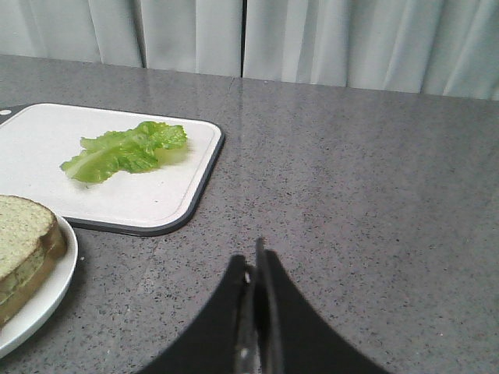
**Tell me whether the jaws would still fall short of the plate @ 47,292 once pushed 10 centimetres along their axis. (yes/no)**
Yes

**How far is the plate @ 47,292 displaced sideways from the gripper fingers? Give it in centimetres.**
Left 16.7 centimetres

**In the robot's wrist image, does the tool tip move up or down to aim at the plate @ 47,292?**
Down

